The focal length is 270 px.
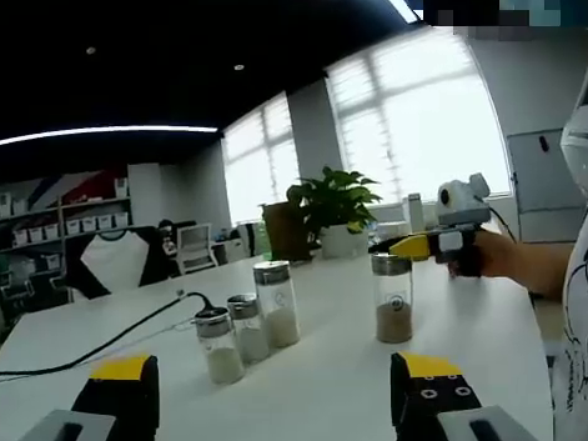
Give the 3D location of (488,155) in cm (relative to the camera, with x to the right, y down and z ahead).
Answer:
(171.9, -60.7, 179.8)

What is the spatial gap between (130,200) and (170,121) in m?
1.752

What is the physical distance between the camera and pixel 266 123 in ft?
12.104

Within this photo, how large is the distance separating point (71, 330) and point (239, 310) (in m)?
0.508

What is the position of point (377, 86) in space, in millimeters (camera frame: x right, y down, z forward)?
(905, -1437, 2459)

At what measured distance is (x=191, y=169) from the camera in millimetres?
5167

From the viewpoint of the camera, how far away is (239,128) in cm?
412.6

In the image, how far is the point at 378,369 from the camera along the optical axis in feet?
0.857

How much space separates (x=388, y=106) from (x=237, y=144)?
2605mm

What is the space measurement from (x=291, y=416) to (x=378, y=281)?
19.5 cm

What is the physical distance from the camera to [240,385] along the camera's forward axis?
26.2cm

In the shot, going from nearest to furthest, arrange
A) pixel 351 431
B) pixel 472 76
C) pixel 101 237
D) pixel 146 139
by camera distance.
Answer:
pixel 351 431 → pixel 101 237 → pixel 472 76 → pixel 146 139

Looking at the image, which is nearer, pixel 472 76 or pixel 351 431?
pixel 351 431

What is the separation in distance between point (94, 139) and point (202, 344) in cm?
505.0

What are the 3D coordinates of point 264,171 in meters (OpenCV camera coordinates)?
(-0.437, -0.724, 3.833)

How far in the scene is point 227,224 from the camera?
4.506m

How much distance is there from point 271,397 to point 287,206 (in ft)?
3.019

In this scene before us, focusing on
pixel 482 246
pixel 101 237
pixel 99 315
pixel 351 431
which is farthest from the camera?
pixel 101 237

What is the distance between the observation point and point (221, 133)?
14.431ft

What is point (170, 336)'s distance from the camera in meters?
0.419

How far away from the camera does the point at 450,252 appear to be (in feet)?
0.975

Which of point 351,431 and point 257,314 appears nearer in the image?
point 351,431
